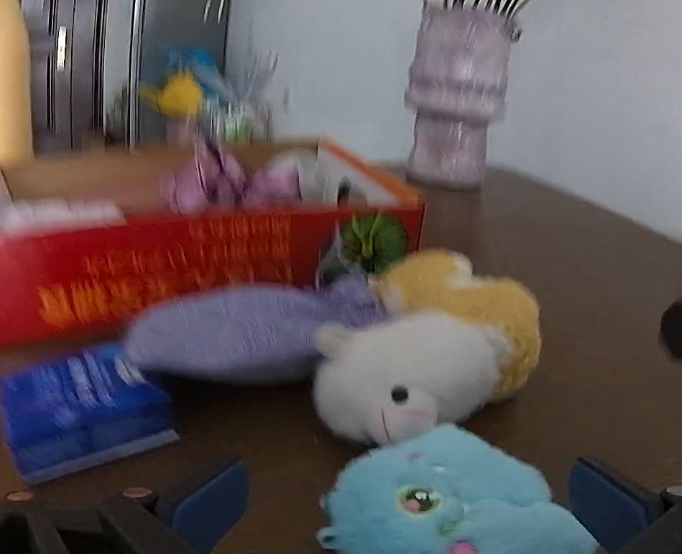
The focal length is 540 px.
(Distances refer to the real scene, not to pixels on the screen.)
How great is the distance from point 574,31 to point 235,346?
2.465 ft

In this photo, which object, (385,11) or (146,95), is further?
(146,95)

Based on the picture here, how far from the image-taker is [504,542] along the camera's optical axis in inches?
5.44

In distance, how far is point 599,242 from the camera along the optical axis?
0.54m

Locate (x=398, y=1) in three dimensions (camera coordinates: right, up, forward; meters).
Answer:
(0.123, 0.692, 1.212)

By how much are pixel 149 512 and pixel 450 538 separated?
3.61 inches

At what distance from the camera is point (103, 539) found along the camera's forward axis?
78 mm

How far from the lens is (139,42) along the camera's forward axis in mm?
2729

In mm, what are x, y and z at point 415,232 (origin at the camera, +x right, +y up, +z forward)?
(48, 29, 346)

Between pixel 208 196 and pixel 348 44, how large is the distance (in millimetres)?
1223

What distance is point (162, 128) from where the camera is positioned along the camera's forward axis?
9.451 feet

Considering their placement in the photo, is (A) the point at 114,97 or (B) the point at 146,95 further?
(A) the point at 114,97

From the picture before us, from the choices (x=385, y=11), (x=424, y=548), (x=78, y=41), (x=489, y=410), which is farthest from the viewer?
(x=78, y=41)

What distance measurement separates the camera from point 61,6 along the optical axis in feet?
12.16

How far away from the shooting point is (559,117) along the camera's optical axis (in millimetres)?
773

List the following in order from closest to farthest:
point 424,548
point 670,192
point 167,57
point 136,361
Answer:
1. point 424,548
2. point 136,361
3. point 670,192
4. point 167,57

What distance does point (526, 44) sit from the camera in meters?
0.81

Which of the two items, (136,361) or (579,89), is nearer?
(136,361)

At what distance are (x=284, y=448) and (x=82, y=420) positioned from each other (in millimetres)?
88

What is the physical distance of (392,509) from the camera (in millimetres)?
150

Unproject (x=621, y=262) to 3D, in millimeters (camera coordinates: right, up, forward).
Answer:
(278, 19, 487)

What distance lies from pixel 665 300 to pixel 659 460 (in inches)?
9.40

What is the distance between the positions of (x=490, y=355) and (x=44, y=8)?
4.91 m
